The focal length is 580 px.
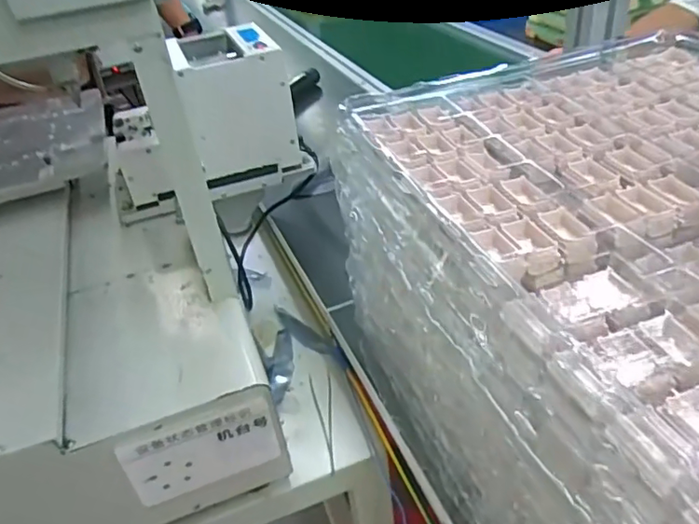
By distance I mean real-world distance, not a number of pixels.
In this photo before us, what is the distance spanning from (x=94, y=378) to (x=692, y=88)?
54.3cm

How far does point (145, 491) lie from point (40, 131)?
21.32 inches

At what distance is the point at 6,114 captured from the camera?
829 mm

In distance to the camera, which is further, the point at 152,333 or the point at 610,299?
the point at 152,333

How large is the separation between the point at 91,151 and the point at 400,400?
1.621ft

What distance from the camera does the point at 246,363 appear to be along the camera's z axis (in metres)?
0.49

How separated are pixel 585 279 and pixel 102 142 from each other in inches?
24.57

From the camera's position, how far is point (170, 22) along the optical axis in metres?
1.22

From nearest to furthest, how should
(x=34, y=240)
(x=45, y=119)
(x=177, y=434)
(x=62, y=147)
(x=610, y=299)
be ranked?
(x=610, y=299), (x=177, y=434), (x=34, y=240), (x=62, y=147), (x=45, y=119)

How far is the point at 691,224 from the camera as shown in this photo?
34.6cm

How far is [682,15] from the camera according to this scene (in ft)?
3.74

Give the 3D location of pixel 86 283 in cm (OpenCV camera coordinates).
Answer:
(-26.5, 2.2, 58.0)

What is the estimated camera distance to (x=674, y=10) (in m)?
1.14

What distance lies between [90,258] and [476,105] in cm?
42.3

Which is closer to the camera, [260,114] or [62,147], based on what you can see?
[260,114]

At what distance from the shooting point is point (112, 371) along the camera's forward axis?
48.4 centimetres

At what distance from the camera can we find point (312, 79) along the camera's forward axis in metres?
1.19

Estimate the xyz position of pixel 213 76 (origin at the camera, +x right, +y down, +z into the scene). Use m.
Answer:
(-0.146, -0.199, 0.619)

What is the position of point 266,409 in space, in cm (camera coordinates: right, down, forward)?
(-6.8, 12.1, 47.3)

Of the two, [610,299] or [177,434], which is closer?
[610,299]

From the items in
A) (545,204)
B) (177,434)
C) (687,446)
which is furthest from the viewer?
(177,434)

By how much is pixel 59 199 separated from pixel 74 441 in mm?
380

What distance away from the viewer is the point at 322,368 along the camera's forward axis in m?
0.68
